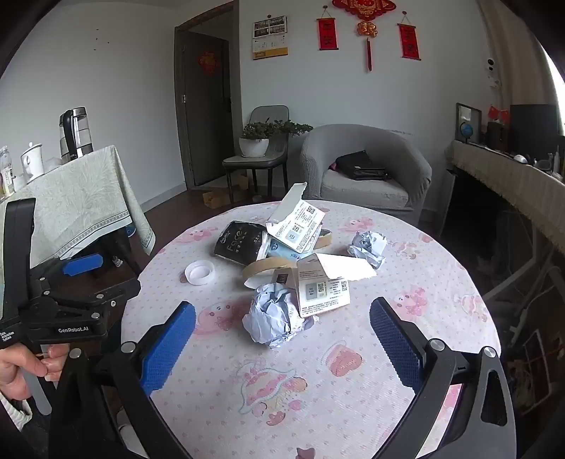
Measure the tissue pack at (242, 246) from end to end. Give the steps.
Real span ≈ 5.8 cm
Endpoints: (236, 263), (251, 222)
Apparent span = sqrt((251 - 236)^2 + (263 - 222)^2) = 44 px
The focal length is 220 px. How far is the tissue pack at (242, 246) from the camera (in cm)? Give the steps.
Depth = focal length * real span / apparent span = 220 * 5.8 / 44 = 29.0 cm
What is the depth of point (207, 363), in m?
0.164
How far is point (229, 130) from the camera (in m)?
2.682
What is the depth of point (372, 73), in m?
1.132
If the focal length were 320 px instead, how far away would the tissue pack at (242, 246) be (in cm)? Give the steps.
Depth = focal length * real span / apparent span = 320 * 5.8 / 44 = 42.2 cm
